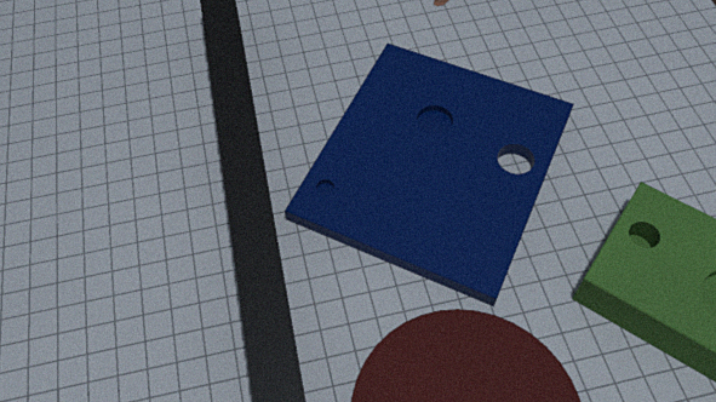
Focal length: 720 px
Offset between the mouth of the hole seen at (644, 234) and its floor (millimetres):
12
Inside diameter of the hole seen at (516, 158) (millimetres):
18
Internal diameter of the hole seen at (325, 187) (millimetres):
9
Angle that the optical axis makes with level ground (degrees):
58
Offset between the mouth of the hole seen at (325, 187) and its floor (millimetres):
3
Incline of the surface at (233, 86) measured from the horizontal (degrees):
0
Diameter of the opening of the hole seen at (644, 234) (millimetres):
13
